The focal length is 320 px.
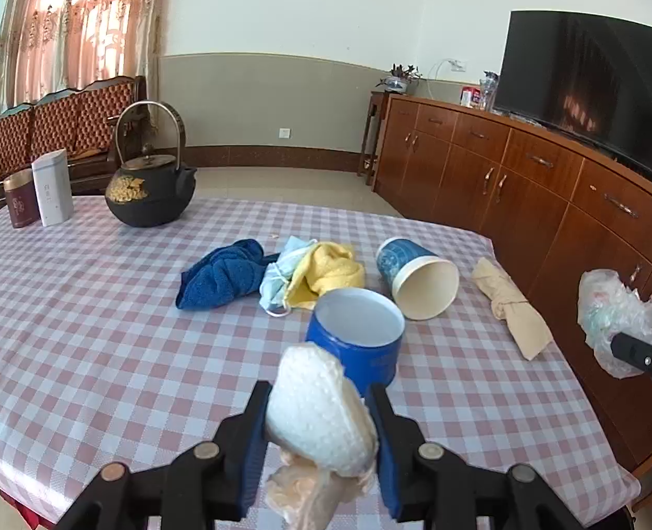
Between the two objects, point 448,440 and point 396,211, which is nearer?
point 448,440

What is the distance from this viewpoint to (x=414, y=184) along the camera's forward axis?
5.966ft

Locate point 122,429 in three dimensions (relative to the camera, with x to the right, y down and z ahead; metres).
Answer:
(-0.142, 0.109, 0.165)

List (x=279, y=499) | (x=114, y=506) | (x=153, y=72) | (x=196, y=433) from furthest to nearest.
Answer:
(x=153, y=72)
(x=196, y=433)
(x=279, y=499)
(x=114, y=506)

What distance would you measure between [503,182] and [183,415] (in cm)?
135.9

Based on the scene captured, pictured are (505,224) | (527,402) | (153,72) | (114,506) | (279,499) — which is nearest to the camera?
(114,506)

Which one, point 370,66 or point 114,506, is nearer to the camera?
point 114,506

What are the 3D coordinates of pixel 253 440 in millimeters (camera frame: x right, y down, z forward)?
(-20, 47, 75)

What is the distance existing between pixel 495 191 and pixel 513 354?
112.7 cm

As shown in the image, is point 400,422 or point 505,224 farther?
point 505,224

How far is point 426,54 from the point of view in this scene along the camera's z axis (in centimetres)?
215.2

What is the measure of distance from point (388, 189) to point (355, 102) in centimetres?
93.3

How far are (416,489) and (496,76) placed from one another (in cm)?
205.8

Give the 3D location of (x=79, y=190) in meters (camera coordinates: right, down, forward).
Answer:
(-1.558, -0.549, 1.553)

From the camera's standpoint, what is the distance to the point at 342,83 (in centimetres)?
233.9

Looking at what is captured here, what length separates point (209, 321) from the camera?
27.7cm

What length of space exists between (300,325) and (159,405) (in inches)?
5.70

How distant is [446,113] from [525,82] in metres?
0.488

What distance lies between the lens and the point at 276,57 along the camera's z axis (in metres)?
2.116

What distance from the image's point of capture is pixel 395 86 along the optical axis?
220.2cm

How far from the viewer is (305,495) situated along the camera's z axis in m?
0.076

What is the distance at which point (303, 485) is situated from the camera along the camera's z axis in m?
0.080

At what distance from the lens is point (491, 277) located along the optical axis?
1.175ft
